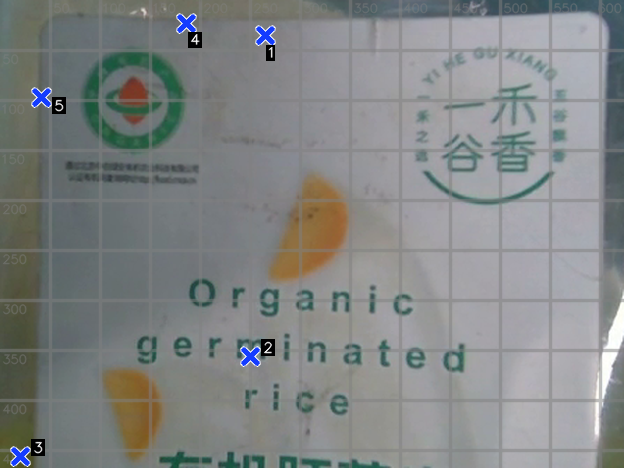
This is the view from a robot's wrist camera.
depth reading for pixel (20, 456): 59 millimeters.
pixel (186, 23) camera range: 59 millimeters.
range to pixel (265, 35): 59 millimeters.
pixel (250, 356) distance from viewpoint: 57 millimeters.
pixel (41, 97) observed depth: 60 millimeters.
